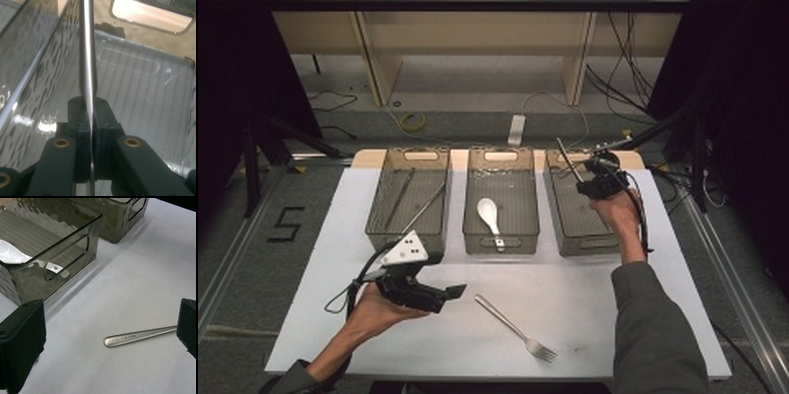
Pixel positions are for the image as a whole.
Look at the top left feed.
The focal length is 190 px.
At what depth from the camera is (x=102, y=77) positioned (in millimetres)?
229

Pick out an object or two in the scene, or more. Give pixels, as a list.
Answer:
- handle [87, 49]

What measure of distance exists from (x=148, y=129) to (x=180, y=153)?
0.038 m

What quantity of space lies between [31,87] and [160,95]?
5.86 inches

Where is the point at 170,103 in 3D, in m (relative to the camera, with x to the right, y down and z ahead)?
(0.080, 0.006, 0.227)

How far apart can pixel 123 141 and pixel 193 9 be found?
18.2cm

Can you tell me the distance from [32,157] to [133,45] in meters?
0.181

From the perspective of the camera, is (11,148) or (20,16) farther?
(20,16)

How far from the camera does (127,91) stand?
226 mm

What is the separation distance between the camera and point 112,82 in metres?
0.228

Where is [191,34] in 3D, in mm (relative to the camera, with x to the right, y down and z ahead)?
(100, -68, 223)

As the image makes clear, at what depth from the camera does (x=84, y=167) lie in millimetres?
77

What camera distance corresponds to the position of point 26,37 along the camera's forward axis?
18.8cm

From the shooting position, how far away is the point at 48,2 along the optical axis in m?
0.209

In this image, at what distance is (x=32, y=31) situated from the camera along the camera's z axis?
0.639ft

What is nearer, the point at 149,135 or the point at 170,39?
the point at 149,135

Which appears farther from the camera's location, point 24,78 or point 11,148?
point 24,78

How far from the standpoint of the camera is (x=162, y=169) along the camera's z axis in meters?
0.059
